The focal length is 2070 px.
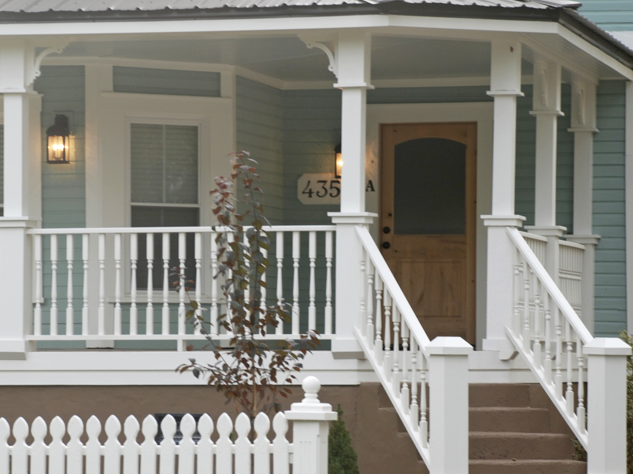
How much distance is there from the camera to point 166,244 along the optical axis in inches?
610

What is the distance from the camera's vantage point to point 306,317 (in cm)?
2075

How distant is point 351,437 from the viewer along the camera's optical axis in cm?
1534

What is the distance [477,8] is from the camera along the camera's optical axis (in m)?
14.6

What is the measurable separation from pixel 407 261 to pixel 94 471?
11.7m

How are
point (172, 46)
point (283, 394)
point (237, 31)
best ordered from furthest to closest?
point (172, 46)
point (237, 31)
point (283, 394)

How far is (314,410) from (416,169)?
12.1 metres

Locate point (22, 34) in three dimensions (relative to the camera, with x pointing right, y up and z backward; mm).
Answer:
(-2167, 1494, -15249)

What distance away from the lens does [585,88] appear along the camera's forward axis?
1974 cm

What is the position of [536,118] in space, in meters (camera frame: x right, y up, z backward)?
(1.89, 1.02, -17.81)

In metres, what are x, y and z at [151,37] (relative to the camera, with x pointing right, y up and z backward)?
(-1.24, 1.49, -15.49)

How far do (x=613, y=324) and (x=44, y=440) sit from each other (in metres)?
6.25

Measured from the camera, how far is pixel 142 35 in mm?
15390

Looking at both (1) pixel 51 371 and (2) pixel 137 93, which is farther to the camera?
(2) pixel 137 93

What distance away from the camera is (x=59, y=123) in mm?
18849

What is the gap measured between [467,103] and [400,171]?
1072 millimetres

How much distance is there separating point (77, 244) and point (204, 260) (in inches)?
48.4

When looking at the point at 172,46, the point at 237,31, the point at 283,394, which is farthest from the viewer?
the point at 172,46

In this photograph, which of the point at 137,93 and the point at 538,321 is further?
the point at 137,93

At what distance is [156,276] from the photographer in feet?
62.6

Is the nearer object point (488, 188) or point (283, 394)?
point (283, 394)

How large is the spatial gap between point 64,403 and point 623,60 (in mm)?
6527

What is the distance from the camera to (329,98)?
21.3m
